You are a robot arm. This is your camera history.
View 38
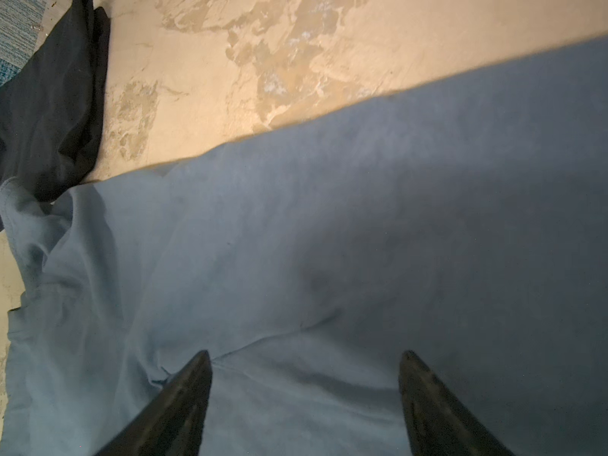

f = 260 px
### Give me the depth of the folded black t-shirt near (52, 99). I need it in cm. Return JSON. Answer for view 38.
{"answer_cm": 30.7}

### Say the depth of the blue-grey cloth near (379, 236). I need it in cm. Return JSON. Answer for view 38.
{"answer_cm": 13.5}

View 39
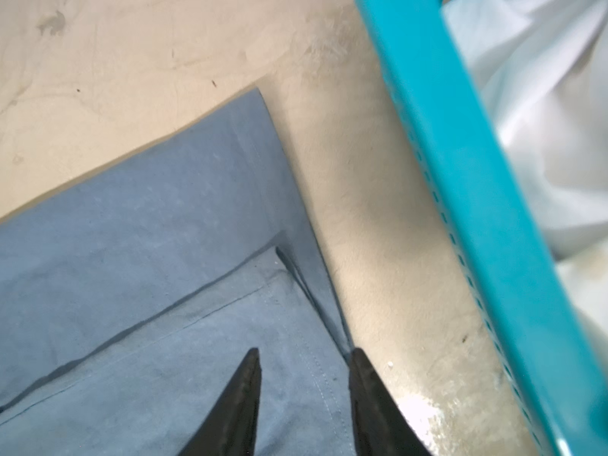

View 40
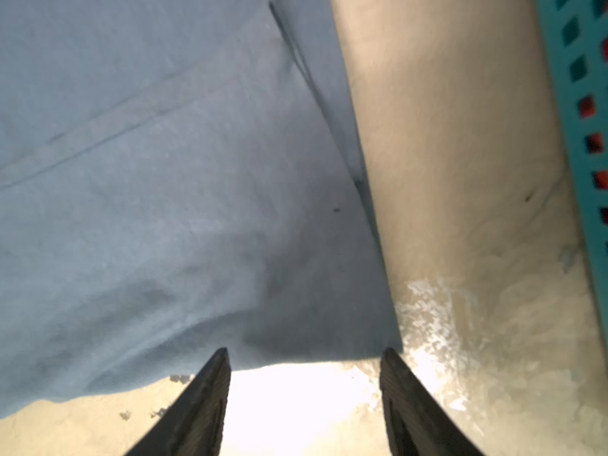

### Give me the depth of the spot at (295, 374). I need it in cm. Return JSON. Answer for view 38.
{"answer_cm": 14.6}

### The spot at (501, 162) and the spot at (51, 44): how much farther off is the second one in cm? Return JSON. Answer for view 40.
{"answer_cm": 2.1}

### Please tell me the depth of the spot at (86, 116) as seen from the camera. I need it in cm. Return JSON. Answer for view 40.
{"answer_cm": 11.9}

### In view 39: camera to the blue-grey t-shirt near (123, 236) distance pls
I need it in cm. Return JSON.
{"answer_cm": 17.1}

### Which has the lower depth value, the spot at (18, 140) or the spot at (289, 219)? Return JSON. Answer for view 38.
{"answer": "spot at (289, 219)"}

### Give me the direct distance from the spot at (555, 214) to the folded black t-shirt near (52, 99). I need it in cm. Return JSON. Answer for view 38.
{"answer_cm": 47.3}

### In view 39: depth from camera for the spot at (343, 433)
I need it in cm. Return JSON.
{"answer_cm": 15.1}

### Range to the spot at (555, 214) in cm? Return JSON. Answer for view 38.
{"answer_cm": 10.5}

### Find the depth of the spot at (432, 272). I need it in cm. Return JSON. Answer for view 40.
{"answer_cm": 10.6}

